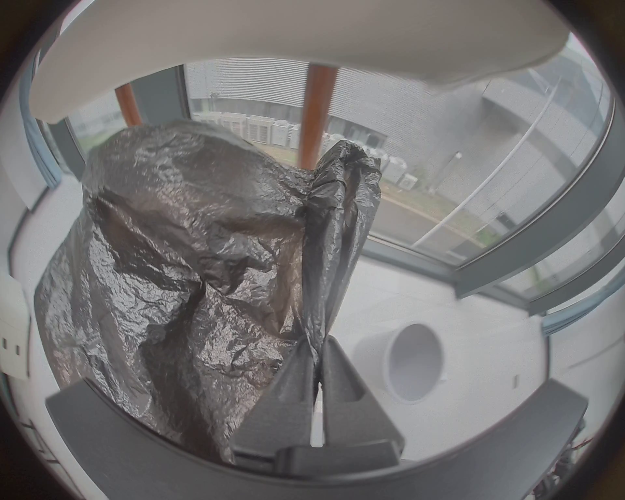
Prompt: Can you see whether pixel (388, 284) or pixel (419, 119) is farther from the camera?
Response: pixel (388, 284)

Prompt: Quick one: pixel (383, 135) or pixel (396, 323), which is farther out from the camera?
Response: pixel (396, 323)

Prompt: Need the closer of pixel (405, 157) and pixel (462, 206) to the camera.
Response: pixel (405, 157)

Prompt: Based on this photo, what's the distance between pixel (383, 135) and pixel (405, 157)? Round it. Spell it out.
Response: ten centimetres

